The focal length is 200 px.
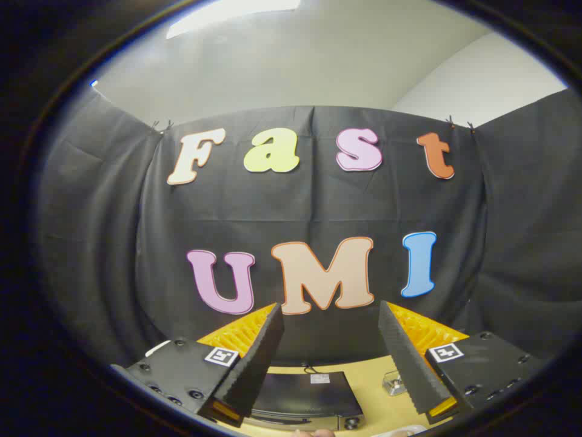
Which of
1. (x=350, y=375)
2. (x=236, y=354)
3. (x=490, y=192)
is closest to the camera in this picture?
(x=236, y=354)

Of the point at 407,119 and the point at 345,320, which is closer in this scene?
the point at 345,320

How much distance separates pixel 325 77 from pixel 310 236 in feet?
6.600

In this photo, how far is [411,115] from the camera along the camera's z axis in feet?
2.485

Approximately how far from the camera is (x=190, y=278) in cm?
72.3

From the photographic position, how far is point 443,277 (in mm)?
616

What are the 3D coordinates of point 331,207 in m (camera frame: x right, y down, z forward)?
(0.144, -0.047, 0.705)

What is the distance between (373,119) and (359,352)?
3.943 feet

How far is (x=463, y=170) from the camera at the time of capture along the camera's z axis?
68.1cm

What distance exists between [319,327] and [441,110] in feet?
5.971

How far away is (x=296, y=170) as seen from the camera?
0.746 meters

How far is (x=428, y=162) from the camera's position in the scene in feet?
2.289

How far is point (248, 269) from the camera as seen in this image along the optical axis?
27.32 inches

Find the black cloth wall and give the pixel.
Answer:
(511, 243)

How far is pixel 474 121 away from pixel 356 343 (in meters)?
1.573

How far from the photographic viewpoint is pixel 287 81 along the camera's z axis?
65.30 inches

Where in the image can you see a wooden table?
(374, 407)

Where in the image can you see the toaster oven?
(305, 397)

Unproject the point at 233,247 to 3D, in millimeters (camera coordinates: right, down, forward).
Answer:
(-220, 119, 718)

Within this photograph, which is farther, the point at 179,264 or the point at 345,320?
the point at 179,264
